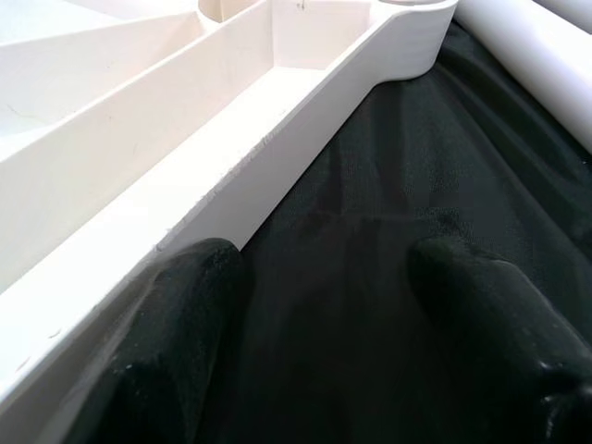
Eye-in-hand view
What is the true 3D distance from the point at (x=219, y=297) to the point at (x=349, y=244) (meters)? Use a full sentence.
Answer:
The point at (x=349, y=244) lies at a distance from the point at (x=219, y=297) of about 0.051m.
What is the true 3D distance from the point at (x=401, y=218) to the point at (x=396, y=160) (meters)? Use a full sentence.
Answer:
The point at (x=396, y=160) lies at a distance from the point at (x=401, y=218) of about 0.030m.
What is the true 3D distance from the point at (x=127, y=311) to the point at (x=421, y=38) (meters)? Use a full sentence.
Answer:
The point at (x=421, y=38) lies at a distance from the point at (x=127, y=311) of about 0.160m.
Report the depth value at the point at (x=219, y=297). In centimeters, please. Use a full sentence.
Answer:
Along the camera's viewing axis, the point at (x=219, y=297) is 7.8cm out.
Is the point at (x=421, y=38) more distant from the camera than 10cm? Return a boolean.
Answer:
True
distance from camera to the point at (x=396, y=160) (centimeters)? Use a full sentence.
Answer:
Relative to the camera, the point at (x=396, y=160) sits at a depth of 14.3cm.
